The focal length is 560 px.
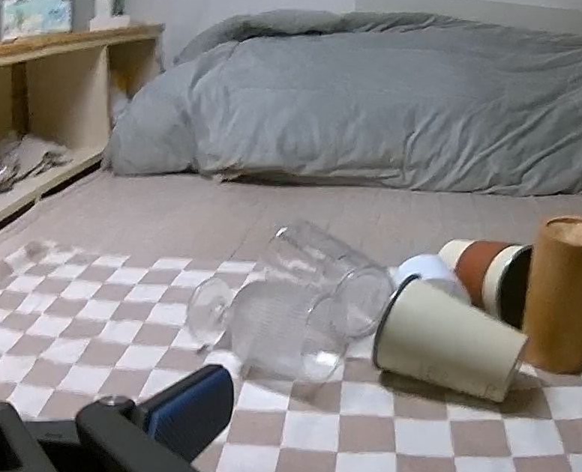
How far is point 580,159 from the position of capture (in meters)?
1.088

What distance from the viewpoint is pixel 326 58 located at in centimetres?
125.8

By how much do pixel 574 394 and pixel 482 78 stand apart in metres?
0.967

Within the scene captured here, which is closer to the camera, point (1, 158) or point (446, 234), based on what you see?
point (446, 234)

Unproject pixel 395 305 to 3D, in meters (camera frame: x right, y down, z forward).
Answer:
(0.078, 0.052, 0.413)

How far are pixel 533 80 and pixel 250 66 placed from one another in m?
0.664

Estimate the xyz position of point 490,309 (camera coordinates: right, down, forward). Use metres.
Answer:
(0.177, 0.067, 0.477)

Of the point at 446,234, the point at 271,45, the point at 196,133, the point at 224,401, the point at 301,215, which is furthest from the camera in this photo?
the point at 271,45

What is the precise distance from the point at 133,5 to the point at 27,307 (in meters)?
1.233

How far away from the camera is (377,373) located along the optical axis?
0.444 m

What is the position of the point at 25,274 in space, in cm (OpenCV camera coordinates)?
(-33.2, 4.7, 63.6)

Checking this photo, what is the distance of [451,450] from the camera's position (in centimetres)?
35.2

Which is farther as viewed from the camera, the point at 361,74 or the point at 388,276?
the point at 361,74

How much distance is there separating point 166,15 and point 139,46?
0.117 meters

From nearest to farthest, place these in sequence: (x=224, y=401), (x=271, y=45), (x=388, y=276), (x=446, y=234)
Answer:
1. (x=224, y=401)
2. (x=388, y=276)
3. (x=446, y=234)
4. (x=271, y=45)

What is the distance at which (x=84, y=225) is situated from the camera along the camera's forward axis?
3.061 ft

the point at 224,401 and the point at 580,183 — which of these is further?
the point at 580,183

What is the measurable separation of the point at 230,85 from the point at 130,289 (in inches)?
28.44

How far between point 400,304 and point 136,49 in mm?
1379

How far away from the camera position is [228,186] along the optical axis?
118.1 centimetres

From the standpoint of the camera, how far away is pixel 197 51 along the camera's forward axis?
1393 millimetres

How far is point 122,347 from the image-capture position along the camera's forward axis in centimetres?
49.6

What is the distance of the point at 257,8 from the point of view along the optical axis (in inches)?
58.07
